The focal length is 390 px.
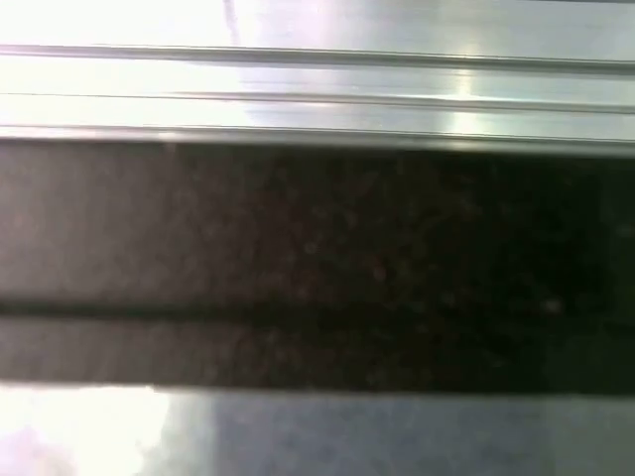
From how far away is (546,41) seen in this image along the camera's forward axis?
0.175m

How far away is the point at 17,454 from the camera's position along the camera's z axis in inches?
6.43

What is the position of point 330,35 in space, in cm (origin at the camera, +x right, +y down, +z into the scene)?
(0.6, -9.4, 17.6)

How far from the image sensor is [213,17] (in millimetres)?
174

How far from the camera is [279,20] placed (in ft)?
0.573

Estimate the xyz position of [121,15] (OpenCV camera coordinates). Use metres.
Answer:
(-0.088, -0.102, 0.173)

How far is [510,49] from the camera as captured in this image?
0.576ft

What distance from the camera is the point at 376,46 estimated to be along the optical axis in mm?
177

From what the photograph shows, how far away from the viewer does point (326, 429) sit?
13.4cm

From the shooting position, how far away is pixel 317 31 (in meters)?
0.176

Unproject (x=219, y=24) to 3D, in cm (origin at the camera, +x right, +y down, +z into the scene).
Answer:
(-4.4, -9.8, 17.4)

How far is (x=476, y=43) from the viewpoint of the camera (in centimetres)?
17.5
